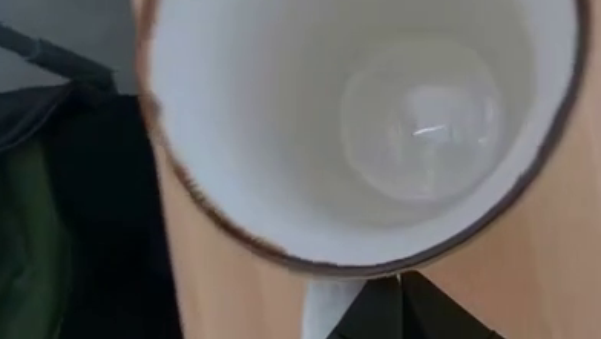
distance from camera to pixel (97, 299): 0.670 m.
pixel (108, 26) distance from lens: 1.284 m.
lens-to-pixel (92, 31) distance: 1.301 m.
